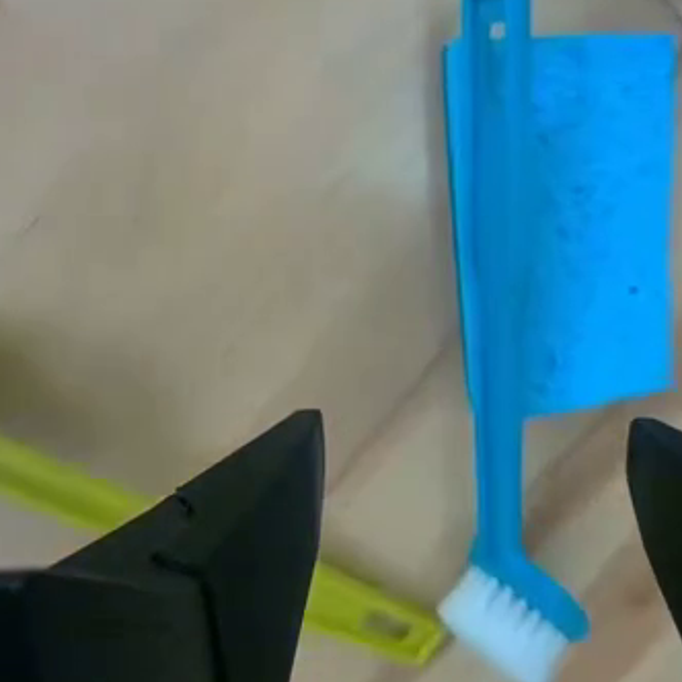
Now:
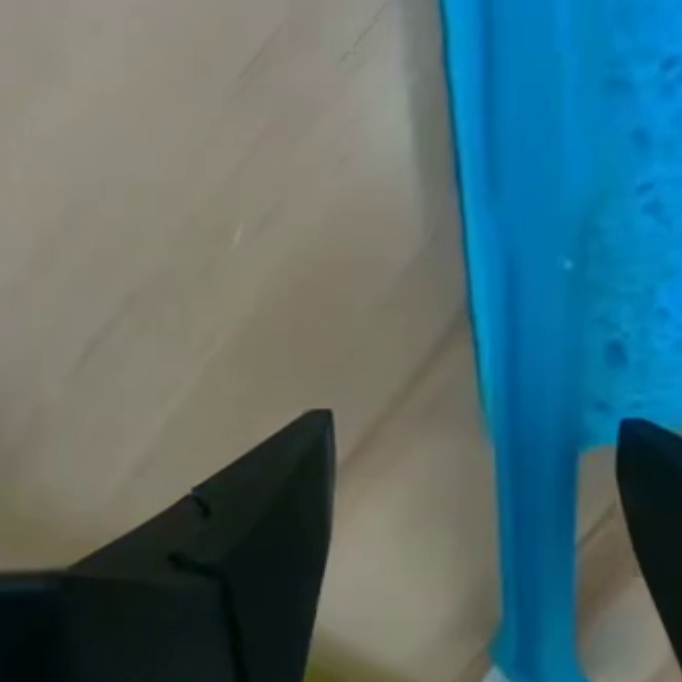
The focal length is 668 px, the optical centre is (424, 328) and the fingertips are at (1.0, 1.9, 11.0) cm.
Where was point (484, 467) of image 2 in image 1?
[469, 428]
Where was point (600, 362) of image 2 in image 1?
[541, 365]
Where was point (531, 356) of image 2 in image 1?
[497, 353]
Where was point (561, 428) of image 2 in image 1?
[516, 405]
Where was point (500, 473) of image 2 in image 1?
[477, 434]
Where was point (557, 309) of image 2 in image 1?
[513, 326]
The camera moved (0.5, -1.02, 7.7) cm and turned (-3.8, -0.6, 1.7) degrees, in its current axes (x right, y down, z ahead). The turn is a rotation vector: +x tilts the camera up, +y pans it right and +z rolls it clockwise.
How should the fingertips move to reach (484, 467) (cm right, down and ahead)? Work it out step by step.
Same point in image 1: (469, 428)
Lens distortion: small
Corrected for the turn = (469, 428) rotated by (3.8, 0.6, -1.7) degrees = (478, 382)
Shift in y = 382 - 467 = -85 px
Pixels from centre = 382 - 328 = 54 px
Depth = (focal length × move down - pixels from centre × move ahead) / shift = (668 × (-1.02) - 54 × 7.7) / (-85) = (-681.36 - 415.8) / (-85) = -1097.16 / (-85) = 12.9 cm
Right of the camera = (x - centre x) × depth / focal length = (484 - 424) × 12.9 / 668 = 1.2 cm
Down from the camera = (y - centre y) × depth / focal length = (467 - 328) × 12.9 / 668 = 2.7 cm
Offset = (right, down, depth) - fingertips = (1.2, 2.7, 12.9) - (1.0, 1.9, 11.0) = (0.2, 0.8, 1.9) cm
If I closed now, would that point be between the fingertips? no
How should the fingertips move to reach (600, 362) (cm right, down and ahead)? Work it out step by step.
Same point in image 1: (541, 365)
Lens distortion: small
Corrected for the turn = (541, 365) rotated by (3.8, 0.6, -1.7) degrees = (548, 317)
Shift in x = 548 - 600 = -52 px
Pixels from centre = 548 - 424 = 124 px
Depth = (focal length × move right - pixels from centre × move ahead) / shift = (668 × 0.5 - 124 × 7.7) / (-52) = (334 - 954.8) / (-52) = -620.8 / (-52) = 11.9 cm
Right of the camera = (x - centre x) × depth / focal length = (600 - 424) × 11.9 / 668 = 3.1 cm
Down from the camera = (y - centre y) × depth / focal length = (362 - 328) × 11.9 / 668 = 0.6 cm
Offset = (right, down, depth) - fingertips = (3.1, 0.6, 11.9) - (1.0, 1.9, 11.0) = (2.1, -1.3, 0.9) cm
If I closed now, would that point be between the fingertips? maybe
